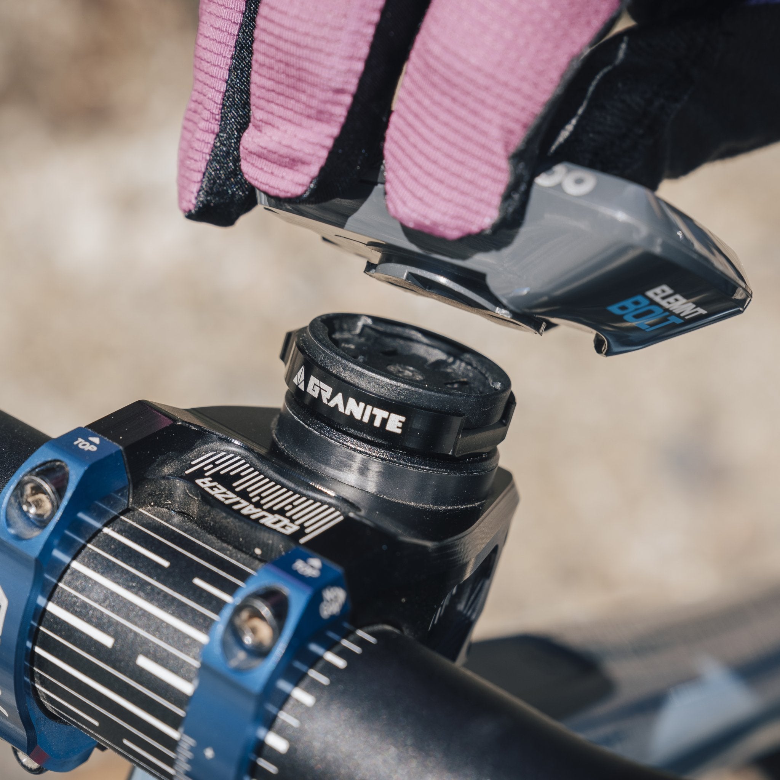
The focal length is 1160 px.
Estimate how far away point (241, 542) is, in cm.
15.7
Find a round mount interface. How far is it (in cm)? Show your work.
Pixel: (398, 384)
Edges: (283, 349), (510, 417)
Size in pixels = √((510 - 283)² + (417 - 349)²) = 237 px
Real size ≈ 3.6 cm
Depth = focal length · real size / size in pixels = 1160 · 3.6 / 237 = 17.6 cm
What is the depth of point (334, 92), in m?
0.156
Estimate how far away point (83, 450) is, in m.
0.157
